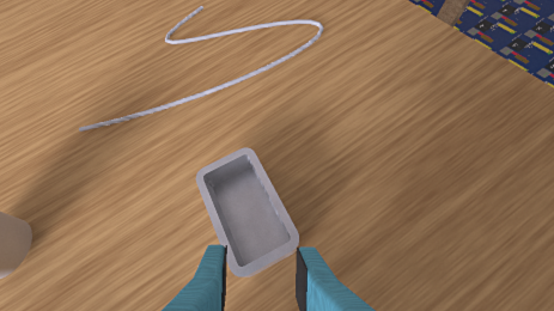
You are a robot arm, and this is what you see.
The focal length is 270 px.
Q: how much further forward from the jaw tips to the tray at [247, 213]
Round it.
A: 0.13 m
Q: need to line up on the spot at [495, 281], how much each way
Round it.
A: right by 0.19 m; down by 0.05 m
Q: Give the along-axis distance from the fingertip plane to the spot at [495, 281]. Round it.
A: 0.08 m
